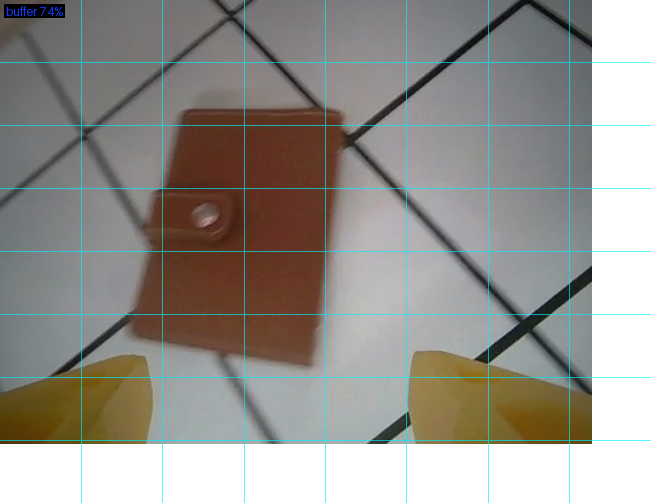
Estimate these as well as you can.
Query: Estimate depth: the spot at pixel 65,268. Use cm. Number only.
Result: 23.7
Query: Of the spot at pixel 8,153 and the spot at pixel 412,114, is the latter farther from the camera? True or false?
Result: False.
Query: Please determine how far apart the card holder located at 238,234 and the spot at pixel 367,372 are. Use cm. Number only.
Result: 7.2
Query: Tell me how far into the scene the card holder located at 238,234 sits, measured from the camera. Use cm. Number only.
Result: 20.2
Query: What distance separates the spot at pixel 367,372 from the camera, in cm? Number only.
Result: 19.2
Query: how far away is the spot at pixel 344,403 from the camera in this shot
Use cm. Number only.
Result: 19.1
